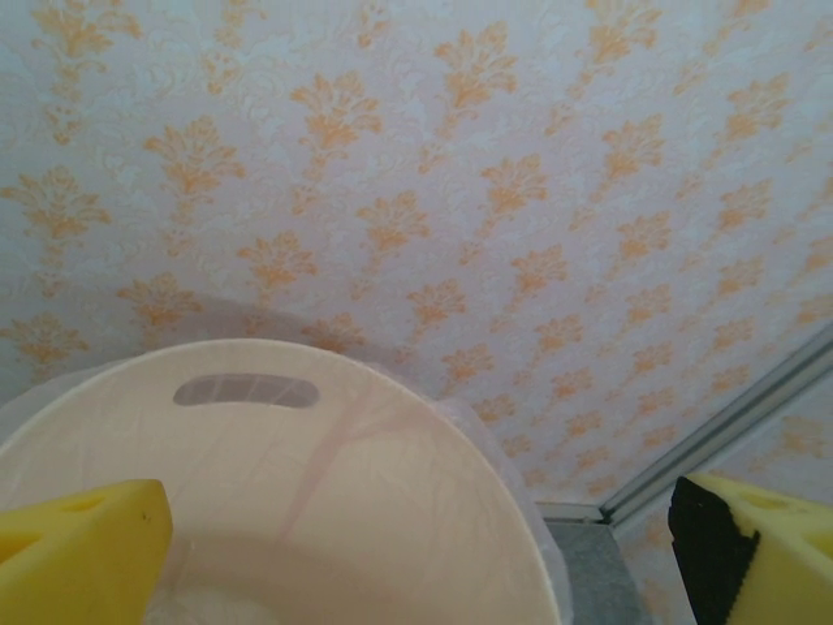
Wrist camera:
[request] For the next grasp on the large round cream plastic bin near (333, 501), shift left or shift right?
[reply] left
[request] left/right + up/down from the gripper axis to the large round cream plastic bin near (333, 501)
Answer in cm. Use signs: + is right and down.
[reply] -6.2, 22.1
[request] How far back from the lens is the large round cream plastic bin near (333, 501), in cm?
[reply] 38.1
